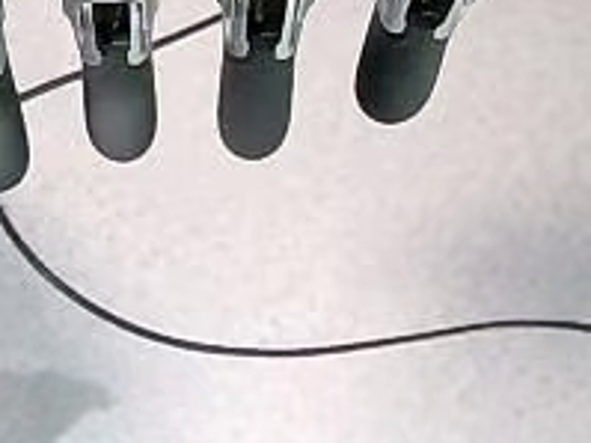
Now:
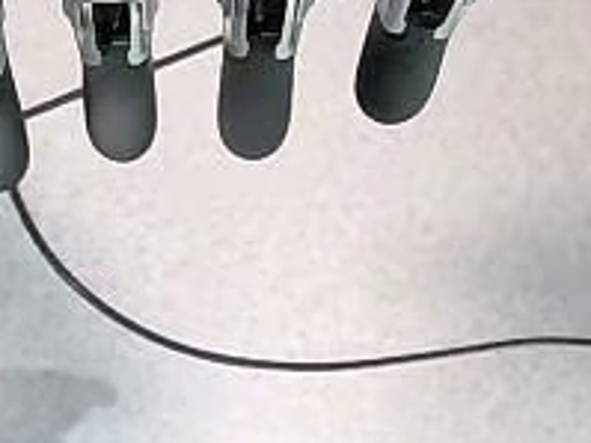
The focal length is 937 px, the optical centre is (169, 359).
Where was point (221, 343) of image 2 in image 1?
[194, 331]
